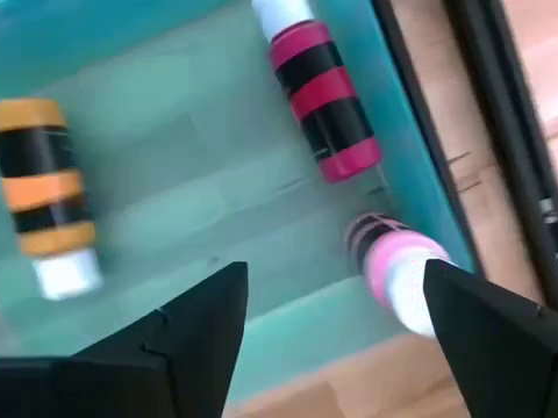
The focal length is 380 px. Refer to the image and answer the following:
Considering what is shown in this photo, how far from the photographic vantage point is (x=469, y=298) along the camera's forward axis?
0.08 meters

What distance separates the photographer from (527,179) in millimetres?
204

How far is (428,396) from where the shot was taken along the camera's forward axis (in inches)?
9.22

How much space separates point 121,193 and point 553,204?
0.811 feet

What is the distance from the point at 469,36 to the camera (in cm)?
20.0

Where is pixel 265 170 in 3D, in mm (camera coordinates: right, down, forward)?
(-7, -22, 219)

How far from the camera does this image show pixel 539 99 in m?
0.21

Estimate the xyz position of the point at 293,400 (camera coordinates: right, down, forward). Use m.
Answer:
(0.010, 0.120, 0.236)

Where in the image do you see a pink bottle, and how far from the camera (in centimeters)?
(394, 261), 13.5 centimeters

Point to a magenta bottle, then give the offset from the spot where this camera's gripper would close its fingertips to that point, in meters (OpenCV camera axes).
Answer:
(323, 99), offset (0.003, -0.071, 0.070)

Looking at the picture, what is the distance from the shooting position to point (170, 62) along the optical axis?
0.21m

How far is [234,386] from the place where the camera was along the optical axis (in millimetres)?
235

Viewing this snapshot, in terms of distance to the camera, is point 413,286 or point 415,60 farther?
point 415,60

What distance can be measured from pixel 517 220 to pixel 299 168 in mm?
138

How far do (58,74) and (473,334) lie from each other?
0.23 metres

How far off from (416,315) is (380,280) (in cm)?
2.1

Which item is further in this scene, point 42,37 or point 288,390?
point 288,390

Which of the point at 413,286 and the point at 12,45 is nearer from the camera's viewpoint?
the point at 413,286

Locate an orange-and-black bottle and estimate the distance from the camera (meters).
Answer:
(38,191), 0.189 meters

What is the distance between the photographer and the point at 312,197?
0.723ft
